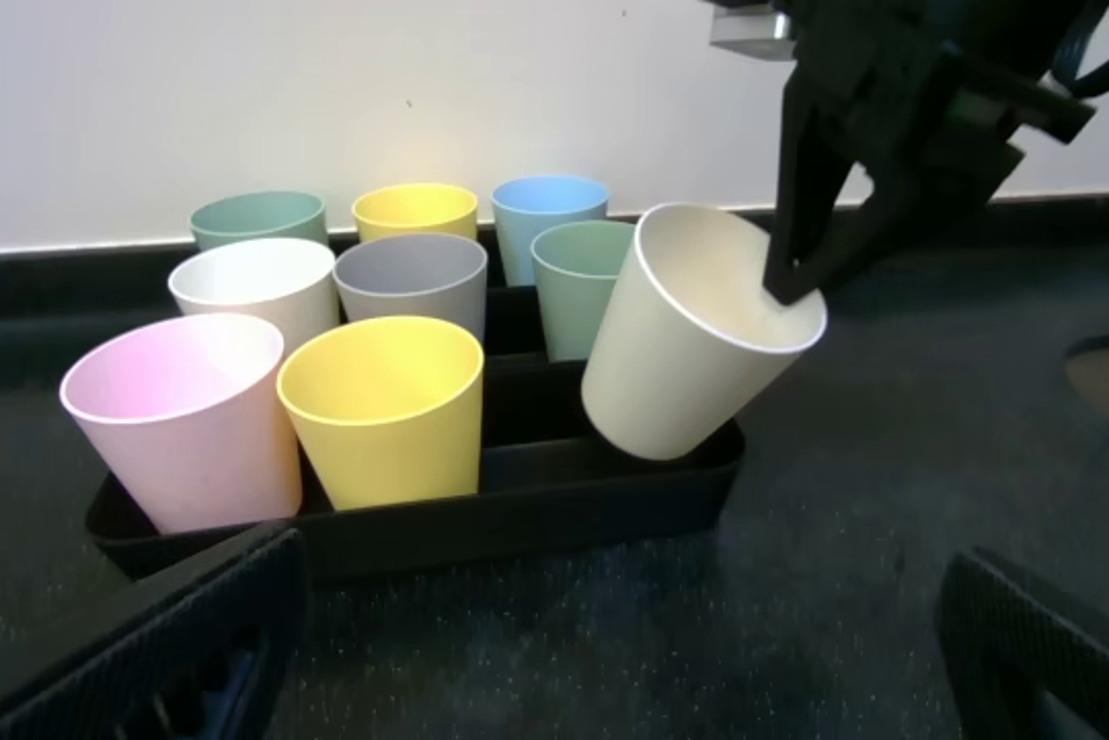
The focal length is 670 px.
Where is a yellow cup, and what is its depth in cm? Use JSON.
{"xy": [380, 383], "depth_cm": 29.3}
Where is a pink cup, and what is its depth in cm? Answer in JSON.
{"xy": [171, 391], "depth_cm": 27.4}
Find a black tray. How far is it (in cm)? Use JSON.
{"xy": [571, 494], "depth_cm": 26.9}
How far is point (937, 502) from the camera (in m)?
0.316
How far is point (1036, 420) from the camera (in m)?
0.374
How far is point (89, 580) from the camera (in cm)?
27.6
